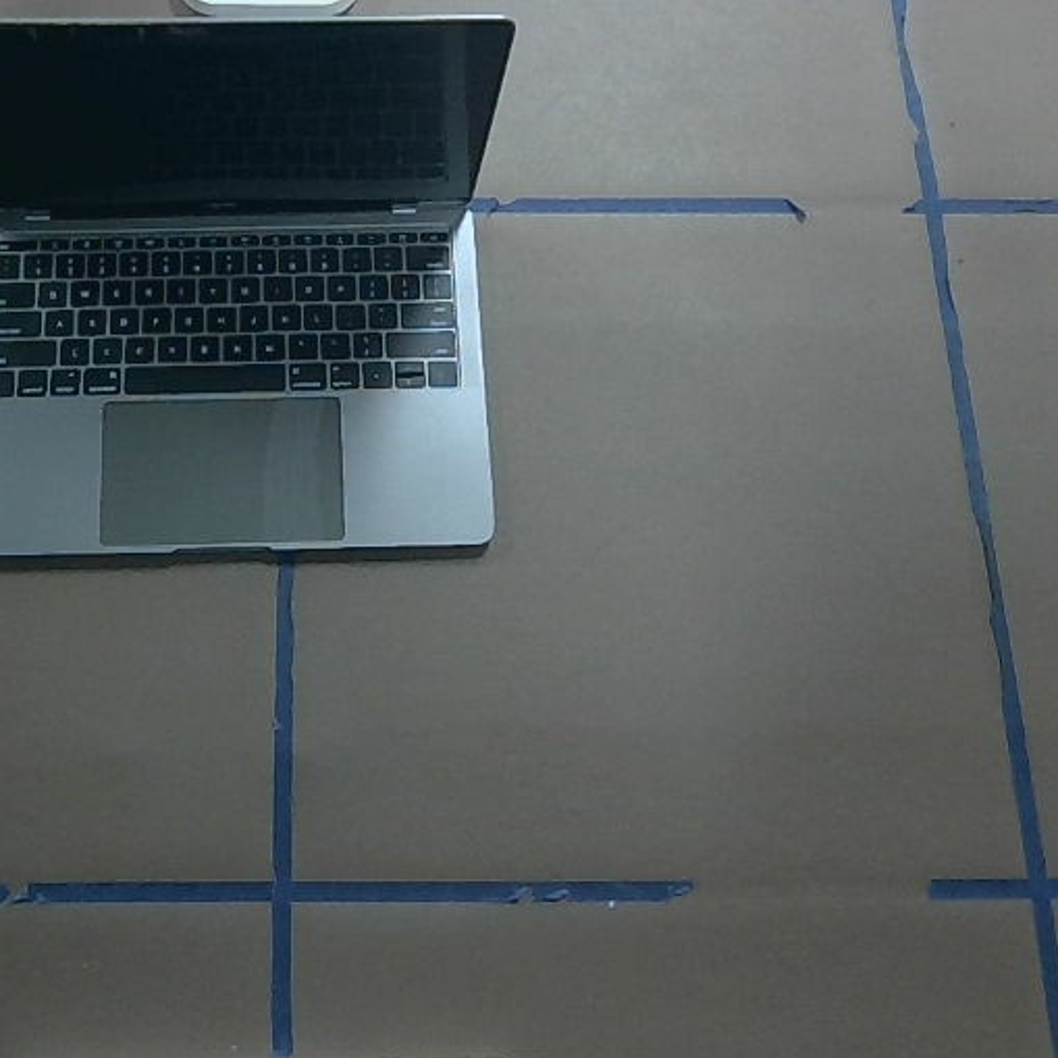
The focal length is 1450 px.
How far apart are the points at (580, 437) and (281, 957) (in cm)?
33.1
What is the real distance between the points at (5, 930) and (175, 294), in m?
0.361
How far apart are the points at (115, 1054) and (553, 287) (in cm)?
48.9
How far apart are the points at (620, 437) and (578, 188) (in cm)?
16.2
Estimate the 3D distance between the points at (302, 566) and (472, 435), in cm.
12.3
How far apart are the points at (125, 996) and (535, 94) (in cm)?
58.1
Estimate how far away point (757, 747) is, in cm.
78.8
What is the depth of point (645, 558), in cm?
82.1
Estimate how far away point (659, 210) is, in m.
0.897
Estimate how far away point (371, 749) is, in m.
0.785
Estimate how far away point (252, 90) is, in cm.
90.3
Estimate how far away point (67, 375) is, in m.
0.850
